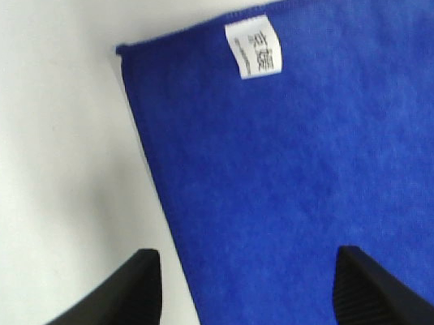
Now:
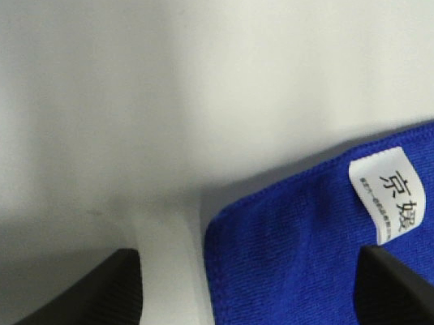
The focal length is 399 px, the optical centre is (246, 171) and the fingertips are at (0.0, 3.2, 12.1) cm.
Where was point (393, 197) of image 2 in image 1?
[254, 46]
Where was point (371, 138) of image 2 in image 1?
[241, 7]
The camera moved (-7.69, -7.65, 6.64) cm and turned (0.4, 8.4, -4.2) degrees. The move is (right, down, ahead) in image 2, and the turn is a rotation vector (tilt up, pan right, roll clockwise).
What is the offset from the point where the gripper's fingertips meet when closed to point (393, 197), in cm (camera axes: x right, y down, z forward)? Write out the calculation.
Match in image 1: (254, 46)
Lens distortion: small
With the camera's turn undone = (254, 46) rotated by (-0.4, -8.4, 4.2) degrees = (204, 47)
Disparity in x = 204 - 393 = -189 px
Pixels from centre = 204 - 246 = -42 px
Depth = (focal length * move right - pixels from centre * move ahead) / disparity = (399 * (-7.69) - (-42) * 6.64) / (-189) = (-3068.31 - (-278.88)) / (-189) = -2789.43 / (-189) = 14.8 cm
Right of the camera = (x - centre x) * depth / focal length = (393 - 246) * 14.8 / 399 = 5.5 cm
Down from the camera = (y - centre y) * depth / focal length = (197 - 171) * 14.8 / 399 = 1.0 cm
Offset = (right, down, depth) - fingertips = (5.5, 1.0, 14.8) - (0.0, 3.2, 12.1) = (5.5, -2.2, 2.7) cm
Between the fingers? no
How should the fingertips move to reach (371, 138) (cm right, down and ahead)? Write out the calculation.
Match in image 1: (241, 7)
Lens distortion: small
With the camera's turn undone = (241, 7) rotated by (-0.4, -8.4, 4.2) degrees = (194, 6)
Disparity in x = 194 - 371 = -177 px
Pixels from centre = 194 - 246 = -52 px
Depth = (focal length * move right - pixels from centre * move ahead) / disparity = (399 * (-7.69) - (-52) * 6.64) / (-177) = (-3068.31 - (-345.28)) / (-177) = -2723.03 / (-177) = 15.4 cm
Right of the camera = (x - centre x) * depth / focal length = (371 - 246) * 15.4 / 399 = 4.8 cm
Down from the camera = (y - centre y) * depth / focal length = (138 - 171) * 15.4 / 399 = -1.3 cm
Offset = (right, down, depth) - fingertips = (4.8, -1.3, 15.4) - (0.0, 3.2, 12.1) = (4.8, -4.5, 3.3) cm
Between the fingers? no
